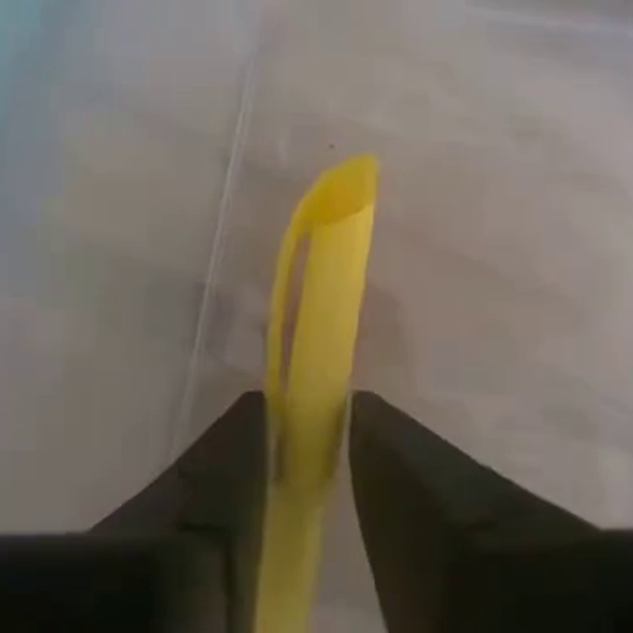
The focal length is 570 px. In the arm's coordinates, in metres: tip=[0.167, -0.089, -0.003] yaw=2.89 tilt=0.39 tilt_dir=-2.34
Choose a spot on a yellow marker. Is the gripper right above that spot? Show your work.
Yellow marker: at (312, 334)
Where the gripper would land: (302, 410)
Gap right in the picture: about 0.002 m
Gap up in the picture: about 0.016 m
Picture right, in the arm's axes = (cos(yaw), sin(yaw)) = (cos(2.89), sin(2.89)) = (-0.969, 0.249)
Picture up, in the arm's axes = (-sin(yaw), cos(yaw)) = (-0.249, -0.969)
Move = gap right * picture right + gap up * picture up = 0.002 * (-0.969, 0.249) + 0.016 * (-0.249, -0.969) = (-0.006, -0.015) m
Target = tip + move = (0.167, -0.089) + (-0.006, -0.015) = (0.161, -0.104) m
Length of the move = sqrt((-0.006)^2 + (-0.015)^2) = 0.016 m
Lined up (within 0.02 m)? 0.016 < 0.02, so yes
